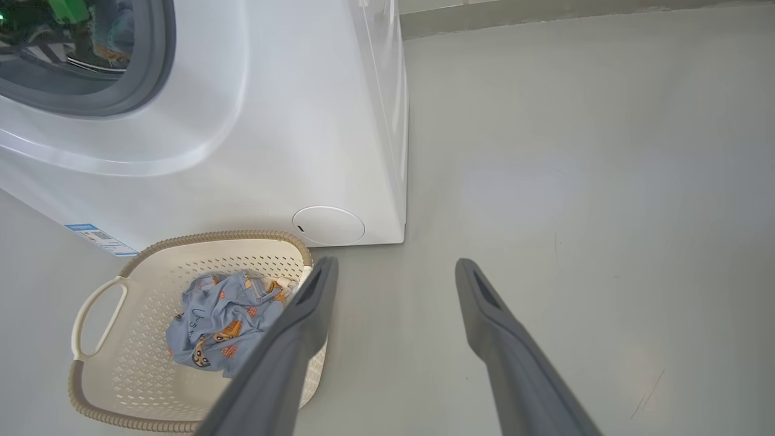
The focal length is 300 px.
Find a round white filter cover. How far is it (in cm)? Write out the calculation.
Position in the image: (329, 224)
Edges: (295, 226), (364, 226)
Apparent span = 364 - 295 = 69 px
Real span ≈ 10.2 cm
Depth = focal length · real span / apparent span = 300 · 10.2 / 69 = 44.3 cm
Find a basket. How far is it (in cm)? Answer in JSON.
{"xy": [145, 339], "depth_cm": 39.3}
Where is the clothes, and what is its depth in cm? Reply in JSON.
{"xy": [223, 321], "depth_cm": 39.9}
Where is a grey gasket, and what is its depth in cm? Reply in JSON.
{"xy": [157, 73], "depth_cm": 26.5}
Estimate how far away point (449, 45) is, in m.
0.829
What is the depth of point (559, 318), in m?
0.383
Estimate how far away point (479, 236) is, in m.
0.470
